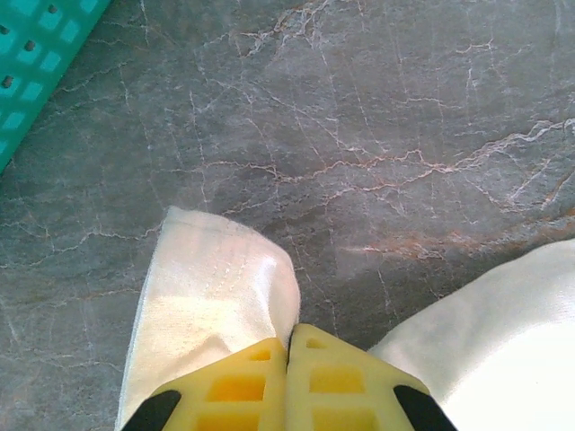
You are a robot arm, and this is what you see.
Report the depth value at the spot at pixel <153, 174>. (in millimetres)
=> 130
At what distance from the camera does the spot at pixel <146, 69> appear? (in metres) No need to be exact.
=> 0.13
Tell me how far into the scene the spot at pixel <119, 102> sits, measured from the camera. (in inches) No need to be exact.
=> 5
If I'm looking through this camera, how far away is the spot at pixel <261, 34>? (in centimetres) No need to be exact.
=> 13
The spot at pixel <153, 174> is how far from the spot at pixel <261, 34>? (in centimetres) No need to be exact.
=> 6
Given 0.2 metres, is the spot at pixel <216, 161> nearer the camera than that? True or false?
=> True
